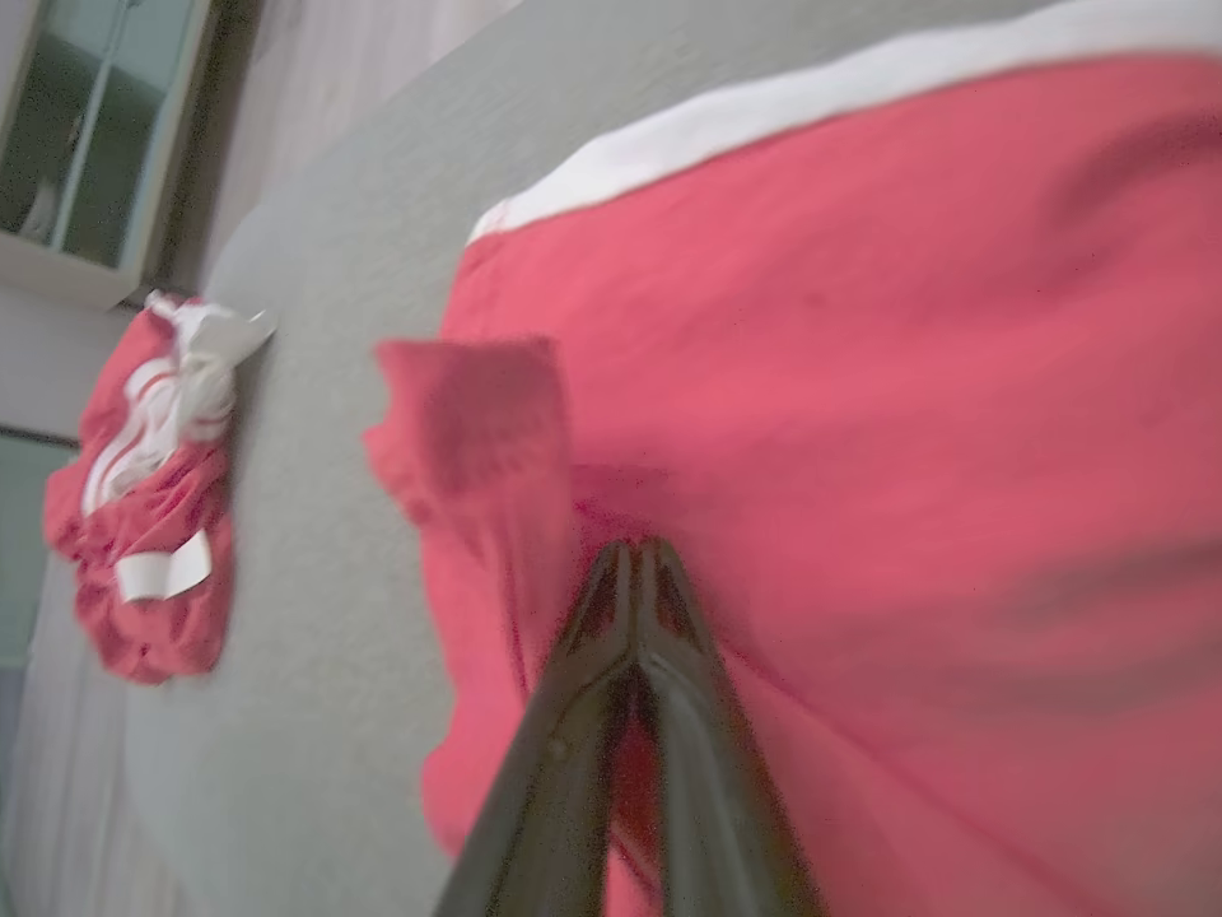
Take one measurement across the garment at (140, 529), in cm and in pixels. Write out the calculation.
Real span ≈ 22.5 cm
Edge pixels: (119, 674), (174, 301)
Span in pixels = √((174 - 119)² + (674 - 301)²) = 377 px
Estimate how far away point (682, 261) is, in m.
0.112
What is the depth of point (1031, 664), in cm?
7.2
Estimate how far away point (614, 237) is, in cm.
12.5
